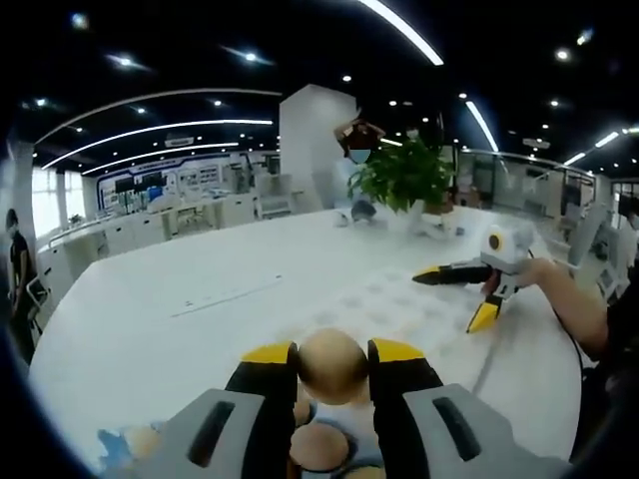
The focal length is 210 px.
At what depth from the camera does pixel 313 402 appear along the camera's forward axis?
5.48 inches

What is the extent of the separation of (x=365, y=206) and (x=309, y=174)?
96.79 inches

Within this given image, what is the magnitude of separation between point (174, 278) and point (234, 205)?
2.24m

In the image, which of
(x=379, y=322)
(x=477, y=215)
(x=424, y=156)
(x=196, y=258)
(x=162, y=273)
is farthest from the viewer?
(x=477, y=215)

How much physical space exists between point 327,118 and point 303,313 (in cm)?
353.2

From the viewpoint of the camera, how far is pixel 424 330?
22.3 centimetres

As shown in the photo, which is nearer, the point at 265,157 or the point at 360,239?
the point at 360,239

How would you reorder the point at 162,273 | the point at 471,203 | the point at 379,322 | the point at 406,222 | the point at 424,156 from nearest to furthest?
the point at 379,322, the point at 162,273, the point at 424,156, the point at 406,222, the point at 471,203

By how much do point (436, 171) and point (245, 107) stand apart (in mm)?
4530

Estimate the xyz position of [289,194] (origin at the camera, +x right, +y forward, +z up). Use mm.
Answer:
(-542, 2882, 695)

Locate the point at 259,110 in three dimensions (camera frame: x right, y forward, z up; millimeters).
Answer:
(-1504, 3799, 2927)

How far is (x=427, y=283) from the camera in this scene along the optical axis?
31.8 cm

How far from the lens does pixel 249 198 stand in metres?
2.53

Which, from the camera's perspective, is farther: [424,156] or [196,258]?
[424,156]

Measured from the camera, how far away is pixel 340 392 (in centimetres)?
8.4

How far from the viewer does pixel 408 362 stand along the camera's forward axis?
0.07 m

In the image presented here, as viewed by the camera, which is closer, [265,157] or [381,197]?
[381,197]

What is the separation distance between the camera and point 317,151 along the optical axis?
10.074 feet

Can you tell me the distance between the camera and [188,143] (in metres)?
4.42

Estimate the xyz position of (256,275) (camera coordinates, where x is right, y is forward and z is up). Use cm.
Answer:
(-15.8, 44.6, -7.2)

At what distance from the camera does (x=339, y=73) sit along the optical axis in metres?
2.69

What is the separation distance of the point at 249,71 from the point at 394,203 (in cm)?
354.5

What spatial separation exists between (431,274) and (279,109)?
4733 mm
